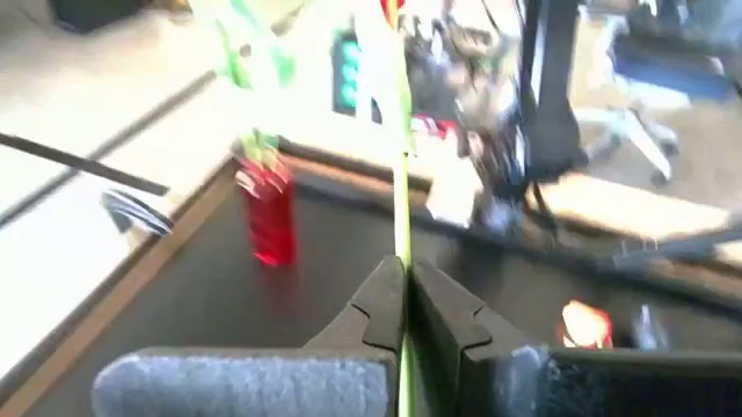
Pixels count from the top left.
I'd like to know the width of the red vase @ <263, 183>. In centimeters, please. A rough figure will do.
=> 5
